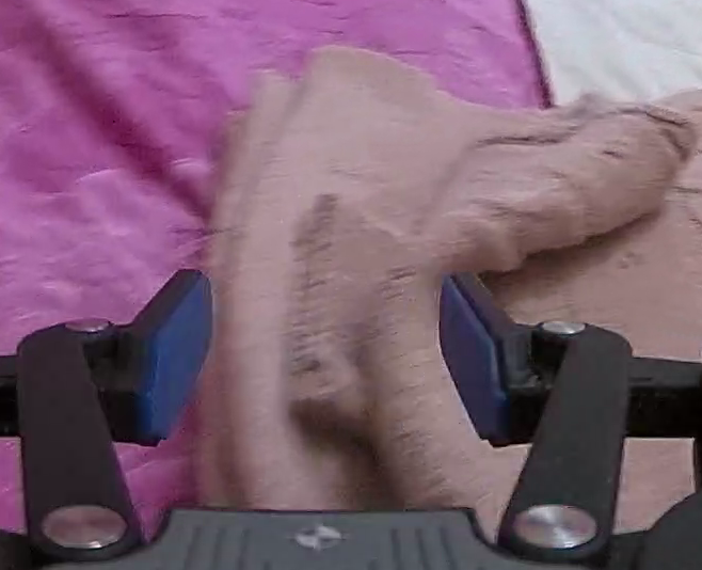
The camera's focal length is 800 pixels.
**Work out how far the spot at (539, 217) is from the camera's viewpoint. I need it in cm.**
Roughly 23 cm

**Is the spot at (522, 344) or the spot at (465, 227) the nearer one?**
The spot at (522, 344)

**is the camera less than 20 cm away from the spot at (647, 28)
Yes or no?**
No

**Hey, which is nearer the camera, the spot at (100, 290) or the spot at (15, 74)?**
The spot at (100, 290)

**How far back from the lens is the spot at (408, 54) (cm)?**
Roughly 38 cm

